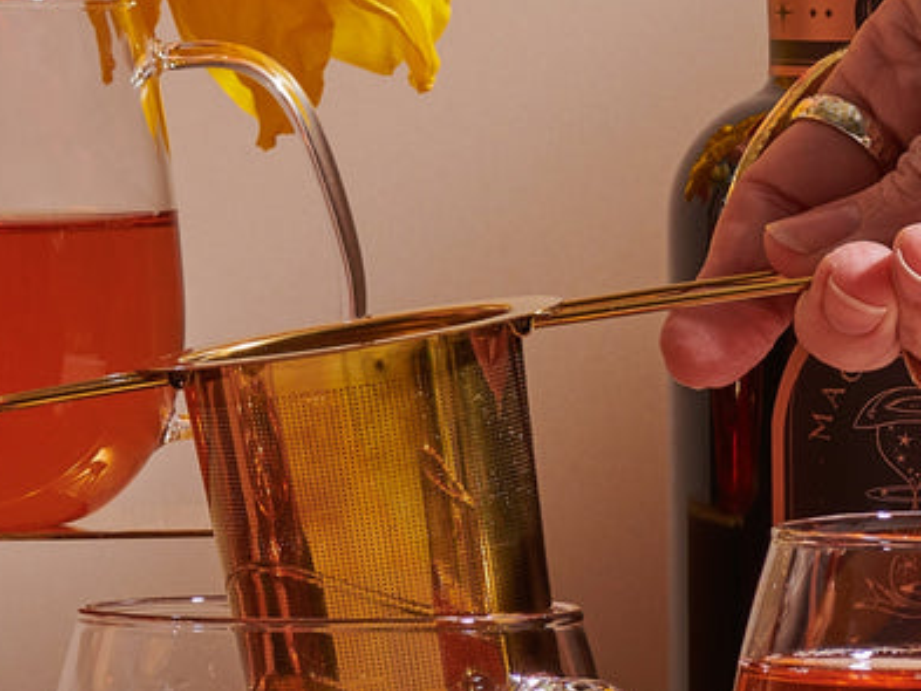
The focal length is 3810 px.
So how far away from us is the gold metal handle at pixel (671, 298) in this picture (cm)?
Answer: Approx. 73.0 centimeters
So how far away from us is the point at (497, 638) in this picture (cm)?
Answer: Approx. 73.2 centimeters
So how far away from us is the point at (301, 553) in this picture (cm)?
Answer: Approx. 74.1 centimeters
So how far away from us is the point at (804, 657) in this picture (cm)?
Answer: Approx. 70.0 centimeters
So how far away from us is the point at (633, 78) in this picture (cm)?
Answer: Approx. 106.2 centimeters
